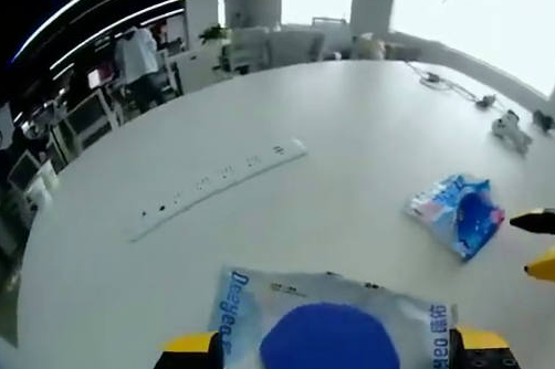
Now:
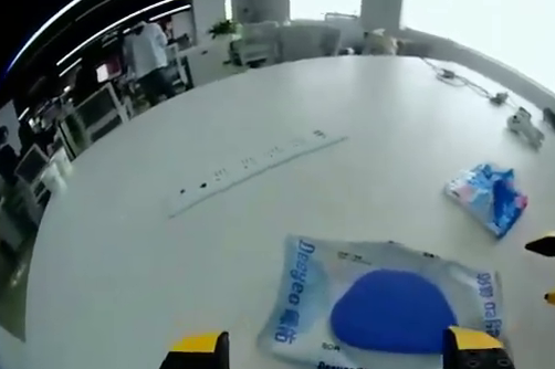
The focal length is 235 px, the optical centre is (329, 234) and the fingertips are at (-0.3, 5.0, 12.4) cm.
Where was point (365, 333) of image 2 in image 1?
[295, 367]
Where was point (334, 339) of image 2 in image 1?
out of view
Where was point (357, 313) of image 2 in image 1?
[287, 347]
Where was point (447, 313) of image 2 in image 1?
[389, 350]
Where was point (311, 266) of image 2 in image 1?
[243, 298]
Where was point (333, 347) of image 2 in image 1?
out of view
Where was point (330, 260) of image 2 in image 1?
[262, 292]
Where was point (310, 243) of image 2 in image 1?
[243, 274]
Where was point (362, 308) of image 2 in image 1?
[292, 342]
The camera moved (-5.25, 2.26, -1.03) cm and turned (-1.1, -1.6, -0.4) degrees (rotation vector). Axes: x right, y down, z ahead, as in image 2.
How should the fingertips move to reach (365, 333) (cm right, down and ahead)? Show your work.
Same point in image 1: (295, 367)
Lens distortion: too large to triangulate
Estimated depth ≈ 17.1 cm
Right of the camera ≈ 2.8 cm
Down from the camera ≈ 7.8 cm
Offset = (right, down, depth) - fingertips = (2.8, 7.8, 17.1) - (-0.3, 5.0, 12.4) = (3.1, 2.8, 4.7) cm
Would the fingertips close on that exact spot? no
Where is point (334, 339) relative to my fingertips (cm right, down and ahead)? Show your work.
Same point in image 1: out of view, so can't triangulate
Estimated depth ≈ 16.9 cm
Right of the camera ≈ 0.4 cm
Down from the camera ≈ 8.2 cm
Offset = (right, down, depth) - fingertips = (0.4, 8.2, 16.9) - (-0.3, 5.0, 12.4) = (0.7, 3.2, 4.5) cm
Would the fingertips close on that exact spot? no
